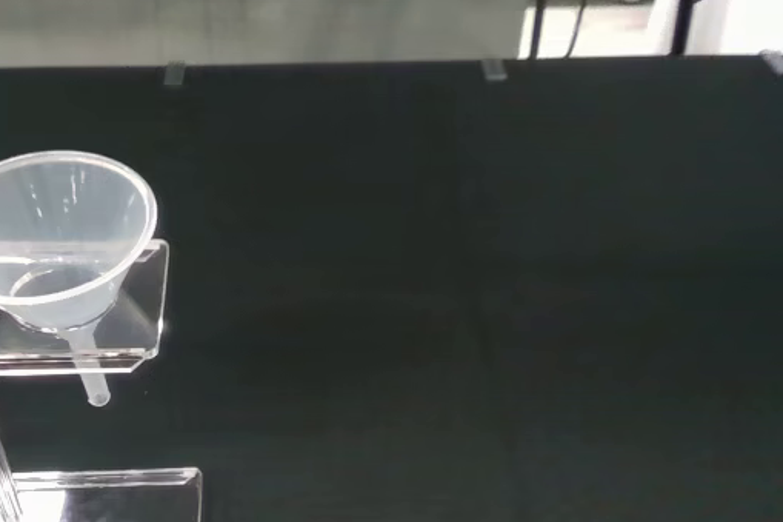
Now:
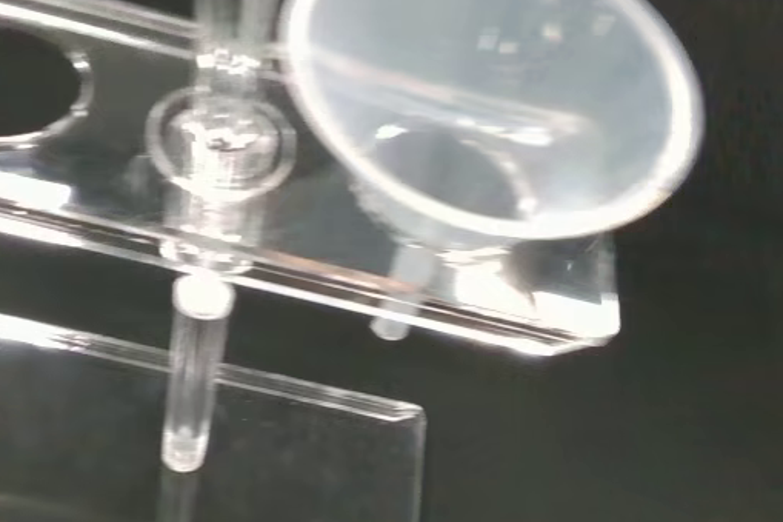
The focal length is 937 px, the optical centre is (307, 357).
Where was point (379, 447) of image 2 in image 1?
[171, 503]
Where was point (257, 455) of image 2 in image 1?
out of view
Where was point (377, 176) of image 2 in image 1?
out of view
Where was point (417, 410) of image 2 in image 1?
[195, 470]
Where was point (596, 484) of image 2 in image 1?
[337, 491]
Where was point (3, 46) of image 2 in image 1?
out of view
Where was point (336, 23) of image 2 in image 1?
out of view
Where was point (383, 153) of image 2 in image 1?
[26, 286]
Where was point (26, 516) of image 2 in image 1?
out of view
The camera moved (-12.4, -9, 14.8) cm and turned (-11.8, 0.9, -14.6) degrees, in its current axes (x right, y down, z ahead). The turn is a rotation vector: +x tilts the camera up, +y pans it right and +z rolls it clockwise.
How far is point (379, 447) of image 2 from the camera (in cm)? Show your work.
In image 1: (171, 503)
Lens distortion: small
Without the rotation = (171, 503) rotated by (11.8, -0.9, 14.6) degrees = (149, 270)
Shift in x = 149 - 379 = -230 px
Pixels from centre = 149 - 307 = -158 px
Depth = (focal length × move right - pixels from centre × move ahead) / shift = (937 × (-12.4) - (-158) × 14.8) / (-230) = (-11618.8 - (-2338.4)) / (-230) = -9280.4 / (-230) = 40.3 cm
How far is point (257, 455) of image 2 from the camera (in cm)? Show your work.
In image 1: out of view, so can't triangulate
Depth by eye ≈ 39.2 cm
